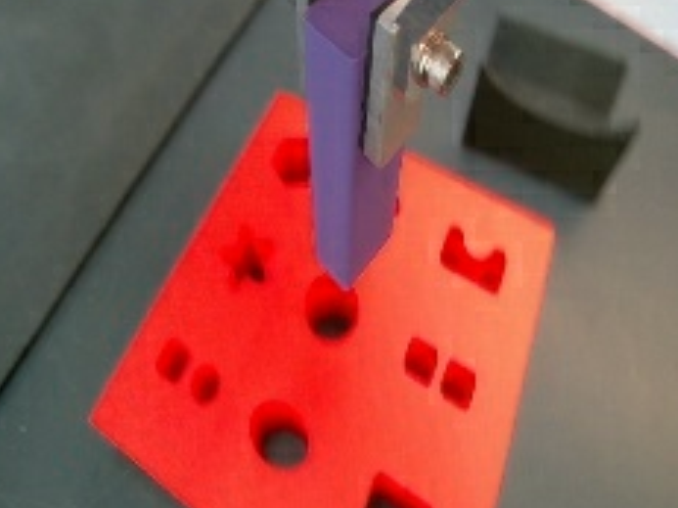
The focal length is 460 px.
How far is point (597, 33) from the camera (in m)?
0.478
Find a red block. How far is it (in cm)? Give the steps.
Position in the image: (394, 394)
Endpoints: (168, 279), (509, 444)
Size in the image = sqrt((509 - 168)**2 + (444 - 279)**2) = 379 px
Real size ~ 22.9 cm
Distance from the camera = focal length * real size / size in the image = 460 * 22.9 / 379 = 27.8 cm
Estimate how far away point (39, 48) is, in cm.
35.6
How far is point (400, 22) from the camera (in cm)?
10.9
